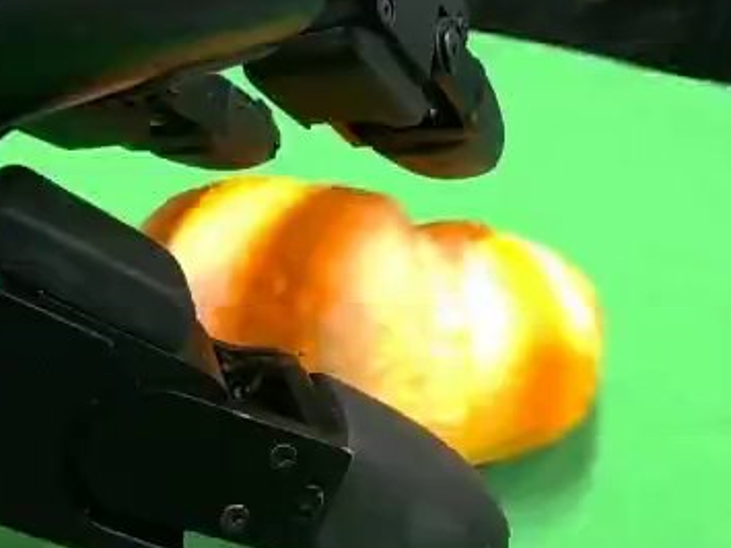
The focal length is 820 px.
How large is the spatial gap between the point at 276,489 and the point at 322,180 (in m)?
0.23

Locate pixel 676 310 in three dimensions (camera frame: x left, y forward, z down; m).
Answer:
(-0.091, 0.240, 0.010)

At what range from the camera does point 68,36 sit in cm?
6.4

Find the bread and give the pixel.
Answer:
[394, 307]

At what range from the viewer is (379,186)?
30.7 cm

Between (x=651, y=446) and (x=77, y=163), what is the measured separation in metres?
0.22

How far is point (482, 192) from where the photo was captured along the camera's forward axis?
312 mm

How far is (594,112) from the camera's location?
432mm

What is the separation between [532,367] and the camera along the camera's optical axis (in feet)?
0.52

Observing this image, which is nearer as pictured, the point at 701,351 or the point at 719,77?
the point at 701,351

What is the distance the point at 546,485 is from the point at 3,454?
0.386 feet

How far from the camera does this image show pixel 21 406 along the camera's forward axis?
0.08 metres

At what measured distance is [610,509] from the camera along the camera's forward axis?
0.16m

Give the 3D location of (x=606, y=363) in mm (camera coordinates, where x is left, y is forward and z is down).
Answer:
(-62, 211, 23)

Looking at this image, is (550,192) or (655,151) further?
(655,151)

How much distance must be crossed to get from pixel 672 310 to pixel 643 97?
26.7cm

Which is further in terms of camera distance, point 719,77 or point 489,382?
point 719,77

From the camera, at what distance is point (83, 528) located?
0.08 metres
